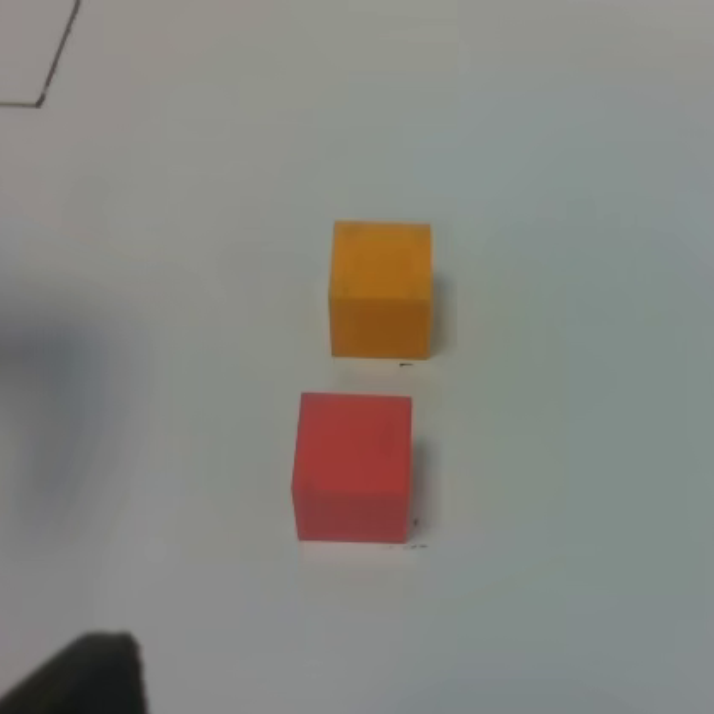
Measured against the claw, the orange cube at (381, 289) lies left.
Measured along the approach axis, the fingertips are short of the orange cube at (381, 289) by 0.299 m.
